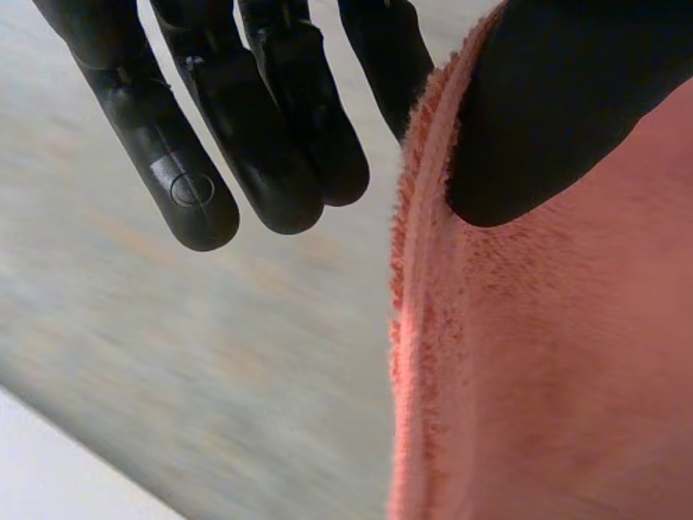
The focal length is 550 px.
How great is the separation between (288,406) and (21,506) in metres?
0.300

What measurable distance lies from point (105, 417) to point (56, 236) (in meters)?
0.212

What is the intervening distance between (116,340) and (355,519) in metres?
0.323

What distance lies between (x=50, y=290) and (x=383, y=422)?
403 millimetres

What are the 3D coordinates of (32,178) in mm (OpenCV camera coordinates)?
(-367, -96, 638)

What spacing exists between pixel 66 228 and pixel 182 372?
21.5 cm

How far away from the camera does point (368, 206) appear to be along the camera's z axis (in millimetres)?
585

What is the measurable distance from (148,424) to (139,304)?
13.2cm

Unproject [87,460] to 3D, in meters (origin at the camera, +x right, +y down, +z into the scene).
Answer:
(-0.280, 0.216, 0.599)

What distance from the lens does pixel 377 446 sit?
22.62 inches

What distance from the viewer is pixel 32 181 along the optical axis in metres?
0.638

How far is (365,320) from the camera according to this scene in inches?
22.87

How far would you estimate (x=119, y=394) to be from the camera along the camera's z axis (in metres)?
0.614

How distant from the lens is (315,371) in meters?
0.586

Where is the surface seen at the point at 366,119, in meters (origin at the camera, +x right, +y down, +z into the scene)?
(0.022, -0.152, 0.589)

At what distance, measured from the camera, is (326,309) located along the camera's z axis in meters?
0.587

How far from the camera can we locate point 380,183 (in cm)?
58.4

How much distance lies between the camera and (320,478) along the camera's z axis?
0.582 m
